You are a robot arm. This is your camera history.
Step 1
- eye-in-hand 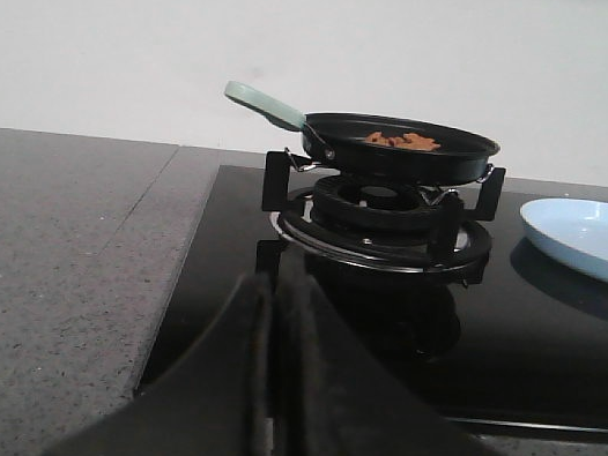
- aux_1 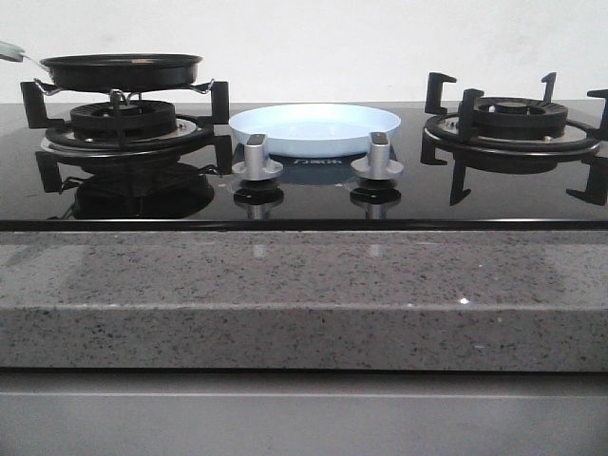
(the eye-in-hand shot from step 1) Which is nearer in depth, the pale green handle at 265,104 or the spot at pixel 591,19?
Pretty sure it's the pale green handle at 265,104.

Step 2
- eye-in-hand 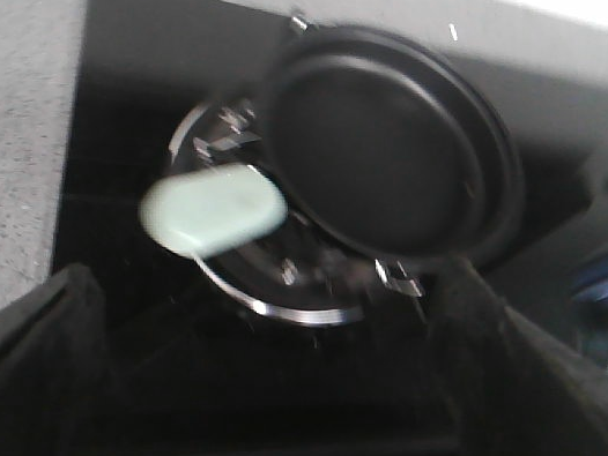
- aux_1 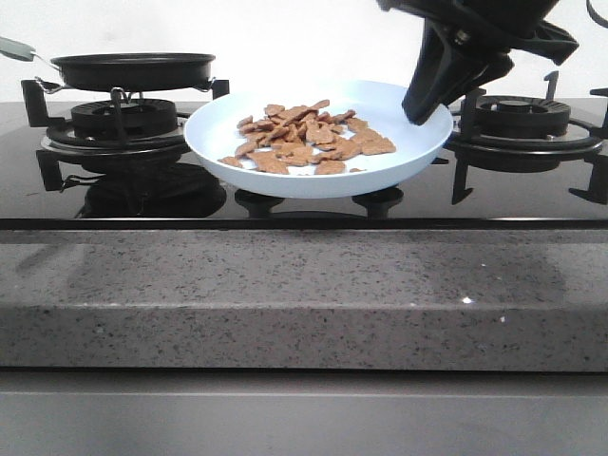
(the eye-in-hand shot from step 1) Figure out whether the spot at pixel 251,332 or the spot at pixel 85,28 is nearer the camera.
The spot at pixel 251,332 sits closer.

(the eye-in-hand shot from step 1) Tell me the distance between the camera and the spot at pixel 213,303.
The spot at pixel 213,303 sits about 343 millimetres away.

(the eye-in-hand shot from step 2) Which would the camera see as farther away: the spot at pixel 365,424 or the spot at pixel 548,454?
That would be the spot at pixel 365,424.

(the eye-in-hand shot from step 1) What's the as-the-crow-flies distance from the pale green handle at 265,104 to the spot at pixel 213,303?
Close to 137 millimetres.

